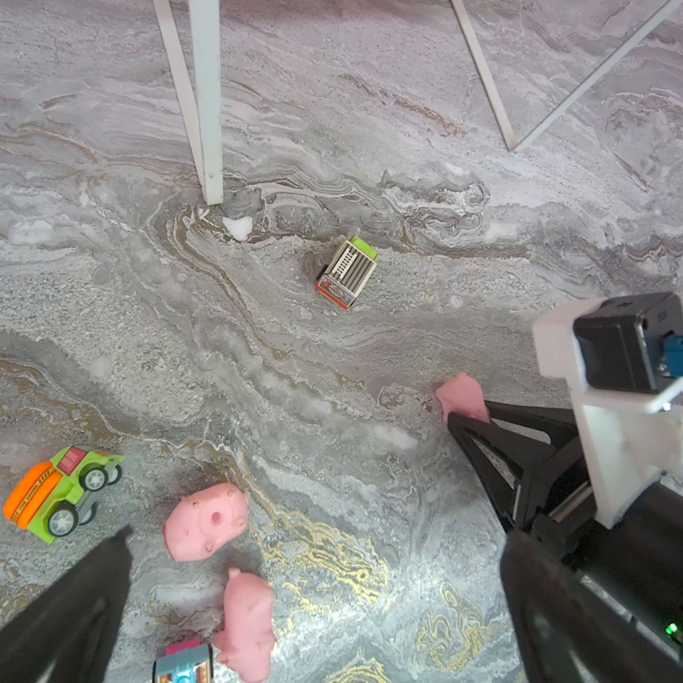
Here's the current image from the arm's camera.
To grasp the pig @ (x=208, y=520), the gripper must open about 3.1 centimetres.
